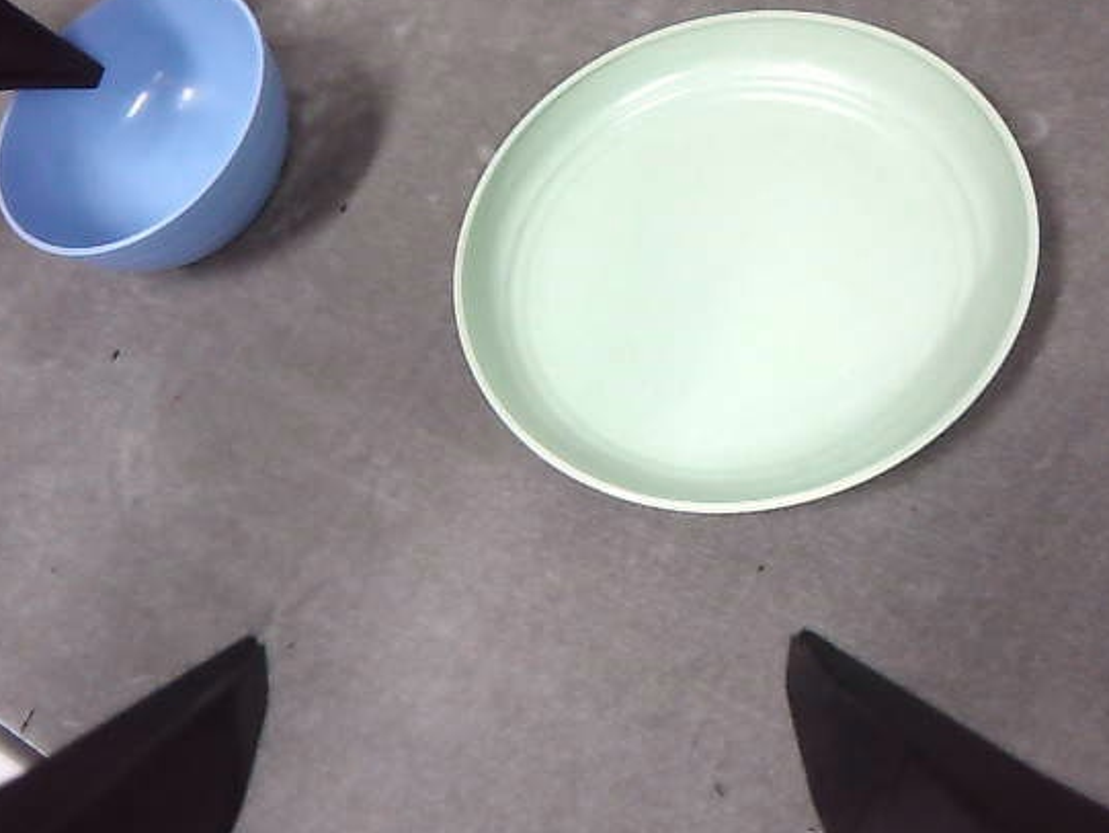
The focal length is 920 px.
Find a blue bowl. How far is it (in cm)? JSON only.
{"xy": [144, 126], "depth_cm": 44.5}
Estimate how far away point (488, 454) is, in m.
0.351
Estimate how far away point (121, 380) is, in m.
0.410
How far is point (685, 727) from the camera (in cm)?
29.8
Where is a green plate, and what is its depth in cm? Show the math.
Pixel: (747, 261)
Opposite edges: (456, 261), (1038, 261)
Apparent size = 1038 - 456 = 582 px
Real size ≈ 20.1 cm
Depth = focal length × real size / apparent size = 920 × 20.1 / 582 = 31.8 cm
